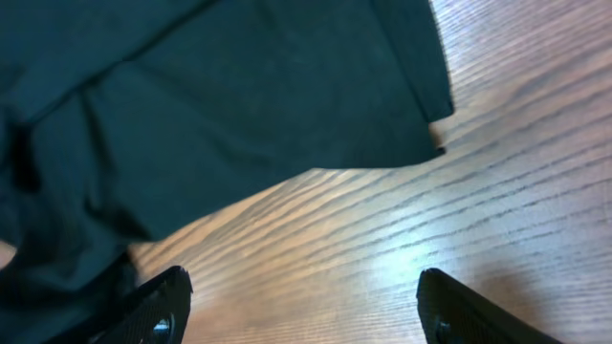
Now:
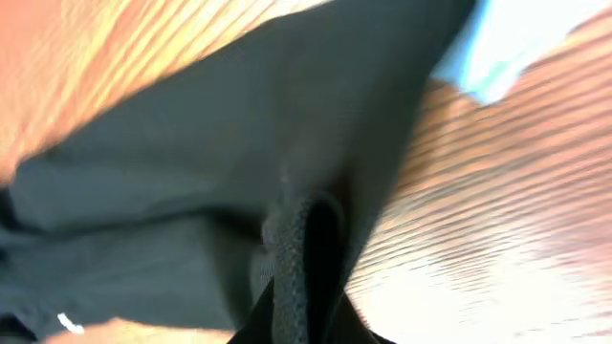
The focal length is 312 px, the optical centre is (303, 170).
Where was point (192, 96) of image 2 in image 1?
out of view
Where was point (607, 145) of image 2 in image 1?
out of view
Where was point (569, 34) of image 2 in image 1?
out of view
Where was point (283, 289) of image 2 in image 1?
on the gripper
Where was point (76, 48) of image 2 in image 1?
out of view
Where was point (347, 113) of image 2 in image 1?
out of view
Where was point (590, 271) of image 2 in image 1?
out of view
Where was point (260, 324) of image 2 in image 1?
on the gripper
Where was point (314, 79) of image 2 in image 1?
out of view
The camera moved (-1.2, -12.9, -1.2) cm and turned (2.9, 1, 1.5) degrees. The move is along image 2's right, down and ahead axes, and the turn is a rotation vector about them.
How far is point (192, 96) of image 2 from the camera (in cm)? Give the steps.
In image 1: out of view, so can't triangulate
Depth by eye ≈ 20.4 cm
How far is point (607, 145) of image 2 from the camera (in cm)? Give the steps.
In image 1: out of view, so can't triangulate
Depth by eye ≈ 13.7 cm
